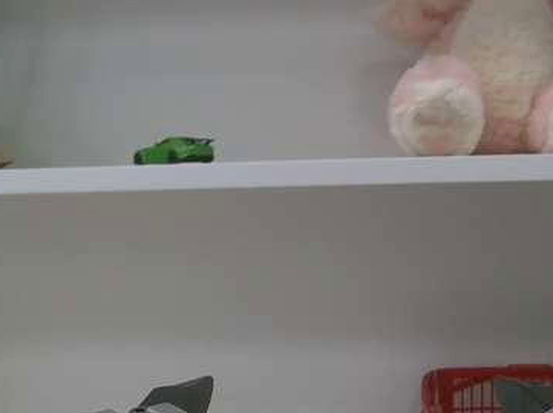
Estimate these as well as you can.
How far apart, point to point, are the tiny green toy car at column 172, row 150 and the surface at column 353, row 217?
It comes to 9.2 inches.
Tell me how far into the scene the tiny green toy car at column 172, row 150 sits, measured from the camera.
20.1 inches, roughly.
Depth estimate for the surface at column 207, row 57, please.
Approximately 26.6 inches.
